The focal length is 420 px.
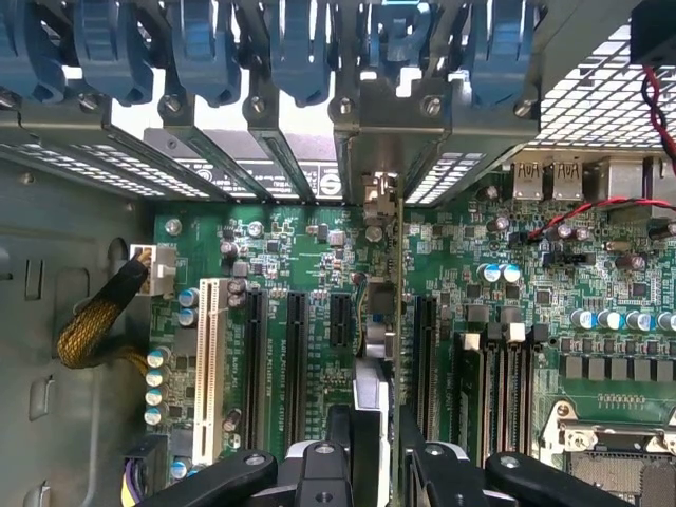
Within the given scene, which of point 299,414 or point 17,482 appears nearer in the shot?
point 17,482

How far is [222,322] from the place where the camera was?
0.20 m

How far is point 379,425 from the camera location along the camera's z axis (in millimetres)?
114

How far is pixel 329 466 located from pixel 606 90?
0.404 ft

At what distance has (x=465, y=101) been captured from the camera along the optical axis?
9.5 cm

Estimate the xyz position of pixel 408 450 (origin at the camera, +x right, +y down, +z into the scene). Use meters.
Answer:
(0.017, 0.047, 0.100)

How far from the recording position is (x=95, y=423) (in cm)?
17.7

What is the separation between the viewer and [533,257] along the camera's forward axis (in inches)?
7.93

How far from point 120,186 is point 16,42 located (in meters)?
0.09

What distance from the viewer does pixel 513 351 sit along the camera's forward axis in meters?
0.19

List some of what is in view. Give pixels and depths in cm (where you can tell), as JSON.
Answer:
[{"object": "gpu", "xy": [381, 317]}, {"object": "motherboard", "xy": [296, 254], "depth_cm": 20.6}]

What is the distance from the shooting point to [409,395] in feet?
0.66

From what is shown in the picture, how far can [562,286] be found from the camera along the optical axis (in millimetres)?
201

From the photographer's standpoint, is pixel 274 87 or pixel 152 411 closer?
pixel 274 87

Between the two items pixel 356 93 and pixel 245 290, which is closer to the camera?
pixel 356 93

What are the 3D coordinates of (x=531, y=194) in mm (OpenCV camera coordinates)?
(88, -29, 187)

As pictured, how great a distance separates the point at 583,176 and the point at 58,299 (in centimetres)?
22.8

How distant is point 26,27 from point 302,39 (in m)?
0.06
